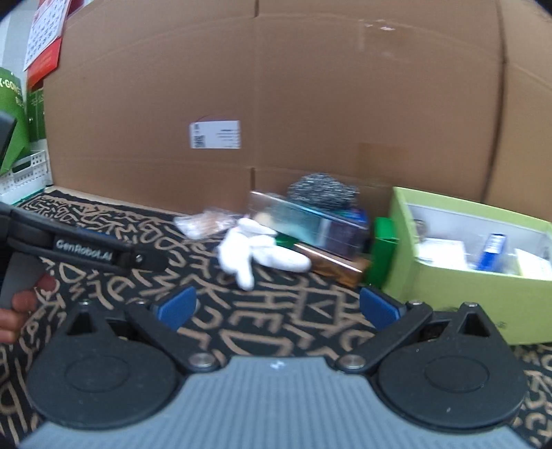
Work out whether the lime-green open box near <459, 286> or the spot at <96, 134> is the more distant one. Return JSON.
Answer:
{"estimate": "spot at <96, 134>"}
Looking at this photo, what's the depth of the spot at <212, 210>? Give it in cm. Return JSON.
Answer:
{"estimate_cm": 39.4}
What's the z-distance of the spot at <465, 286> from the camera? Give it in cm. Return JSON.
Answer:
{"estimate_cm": 16.3}
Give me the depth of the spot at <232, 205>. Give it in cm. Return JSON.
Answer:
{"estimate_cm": 38.4}
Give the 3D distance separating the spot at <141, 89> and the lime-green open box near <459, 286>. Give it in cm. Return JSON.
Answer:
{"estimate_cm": 49.7}
